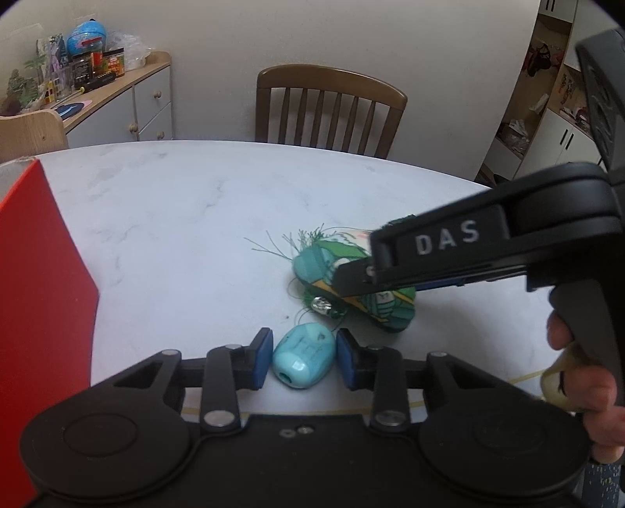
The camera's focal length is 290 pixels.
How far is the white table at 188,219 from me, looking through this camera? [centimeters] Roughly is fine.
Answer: It's roughly 23cm from the lens.
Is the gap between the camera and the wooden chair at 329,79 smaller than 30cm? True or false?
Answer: false
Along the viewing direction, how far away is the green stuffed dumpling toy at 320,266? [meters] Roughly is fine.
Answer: Its depth is about 0.16m.
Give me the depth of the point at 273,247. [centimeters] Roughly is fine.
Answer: Close to 22cm.
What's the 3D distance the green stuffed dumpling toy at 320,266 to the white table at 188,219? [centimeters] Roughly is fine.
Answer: Around 13cm.
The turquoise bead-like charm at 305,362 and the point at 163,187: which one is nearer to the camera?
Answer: Looks like the turquoise bead-like charm at 305,362.
